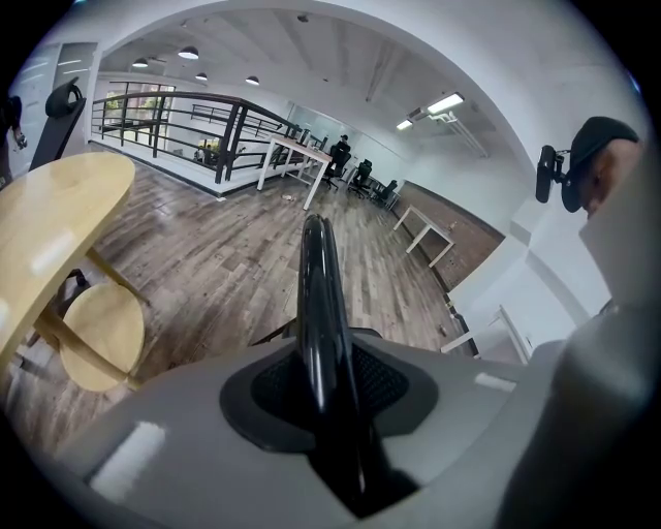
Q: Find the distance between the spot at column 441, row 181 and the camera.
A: 3472 mm
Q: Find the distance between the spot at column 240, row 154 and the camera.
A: 1512 mm
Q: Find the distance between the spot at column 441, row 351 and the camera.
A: 1230 mm
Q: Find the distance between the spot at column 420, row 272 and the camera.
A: 2502 mm
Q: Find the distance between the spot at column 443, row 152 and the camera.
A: 3634 mm
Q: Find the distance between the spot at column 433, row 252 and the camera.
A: 3067 mm
